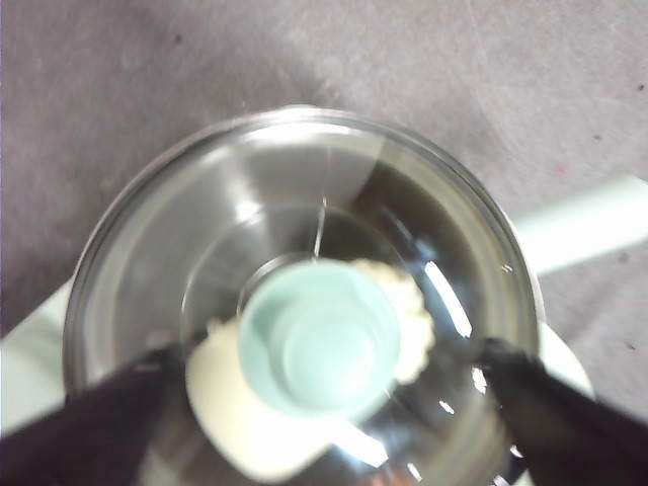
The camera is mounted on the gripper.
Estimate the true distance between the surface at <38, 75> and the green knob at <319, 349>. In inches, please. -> It comes to 11.2 inches.
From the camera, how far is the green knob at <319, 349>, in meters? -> Around 0.111 meters.
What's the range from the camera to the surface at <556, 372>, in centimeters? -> That's 24.8 centimeters.
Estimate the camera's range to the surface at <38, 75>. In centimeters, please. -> 28.7 centimeters, roughly.
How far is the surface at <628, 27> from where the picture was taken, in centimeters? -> The camera is 33.7 centimeters from the surface at <628, 27>.
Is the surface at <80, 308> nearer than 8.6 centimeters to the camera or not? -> no
